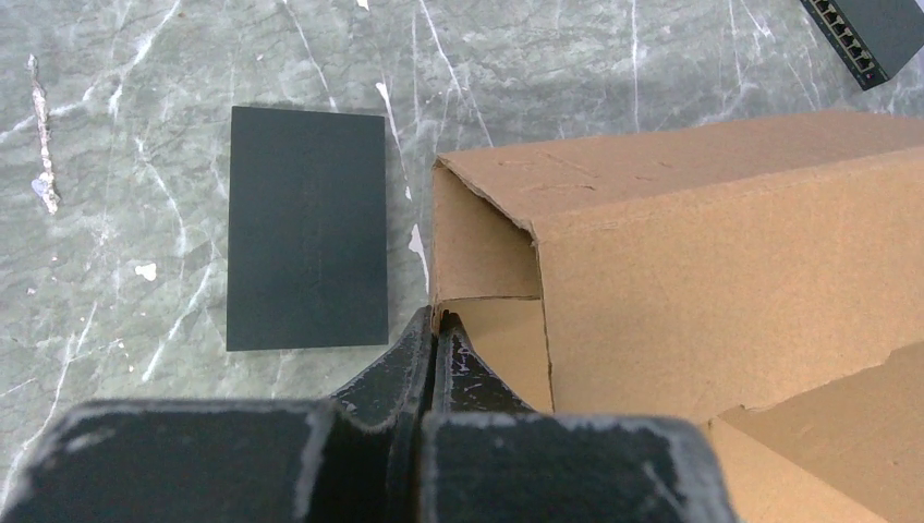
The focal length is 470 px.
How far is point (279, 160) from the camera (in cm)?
30.8
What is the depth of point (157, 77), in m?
0.318
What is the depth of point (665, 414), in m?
0.121
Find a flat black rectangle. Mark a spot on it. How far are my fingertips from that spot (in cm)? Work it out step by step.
Where the fingertips would meet: at (441, 319), depth ≈ 14.9 cm
Flat black rectangle: at (308, 227), depth ≈ 30.8 cm
Forward = object depth - fingertip depth = 30.8 - 14.9 = 15.9 cm
Right of the fingertips ≈ -9.3 cm
Down from the fingertips ≈ -4.2 cm
Straight-line distance = √(forward² + right² + down²) = √(15.9² + (-9.3)² + (-4.2)²) = 18.9 cm
